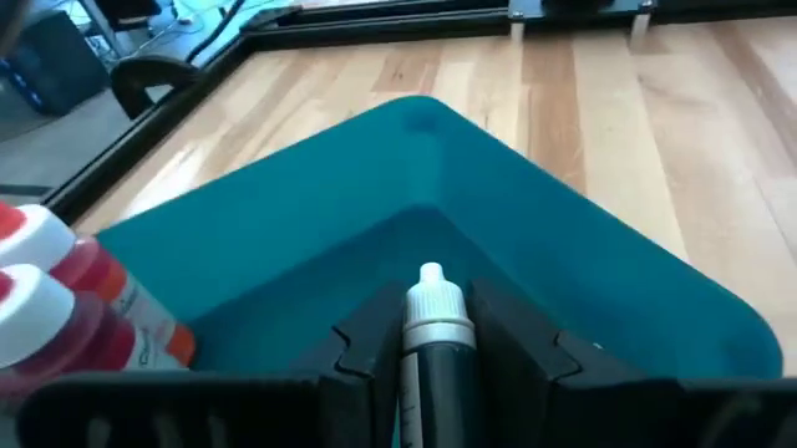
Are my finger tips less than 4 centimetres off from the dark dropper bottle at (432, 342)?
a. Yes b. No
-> a
